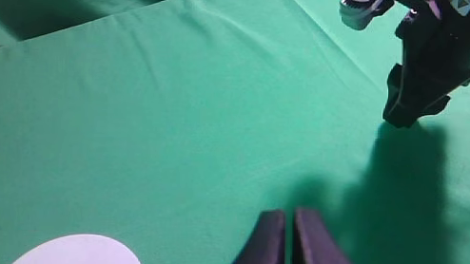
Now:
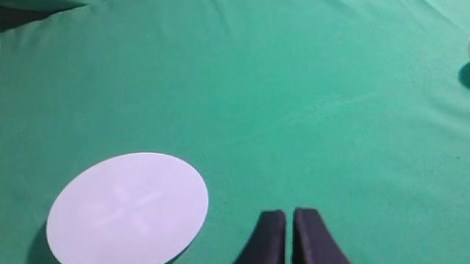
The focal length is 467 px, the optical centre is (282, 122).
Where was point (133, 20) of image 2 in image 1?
[53, 68]
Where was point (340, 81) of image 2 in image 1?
[269, 143]
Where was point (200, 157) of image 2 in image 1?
[135, 235]
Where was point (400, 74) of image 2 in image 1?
[324, 136]
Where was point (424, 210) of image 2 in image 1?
out of view
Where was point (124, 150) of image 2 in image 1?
[54, 229]
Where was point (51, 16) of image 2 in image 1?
out of view
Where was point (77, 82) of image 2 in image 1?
out of view
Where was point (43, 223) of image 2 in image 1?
out of view
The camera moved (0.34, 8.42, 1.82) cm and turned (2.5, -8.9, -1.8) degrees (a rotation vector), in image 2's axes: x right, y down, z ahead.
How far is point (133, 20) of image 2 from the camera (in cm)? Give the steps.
Match in image 1: (53, 68)
Lens distortion: small
With the camera's turn undone = (53, 68) rotated by (-2.5, 8.9, 1.8) degrees = (139, 86)
Disparity in y = 86 - 20 = 66 px
Pixels from centre = 86 - 122 = -36 px
Depth = (focal length * move down - pixels from centre * move ahead) / disparity = (467 * 8.42 - (-36) * 1.82) / 66 = (3932.14 - (-65.52)) / 66 = 3997.66 / 66 = 60.6 cm
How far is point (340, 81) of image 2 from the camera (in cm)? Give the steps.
Match in image 1: (269, 143)
Lens distortion: small
With the camera's turn undone = (269, 143) rotated by (-2.5, 8.9, 1.8) degrees = (341, 164)
Disparity in y = 164 - 81 = 83 px
Pixels from centre = 164 - 122 = 42 px
Depth = (focal length * move down - pixels from centre * move ahead) / disparity = (467 * 8.42 - 42 * 1.82) / 83 = (3932.14 - 76.44) / 83 = 3855.7 / 83 = 46.5 cm
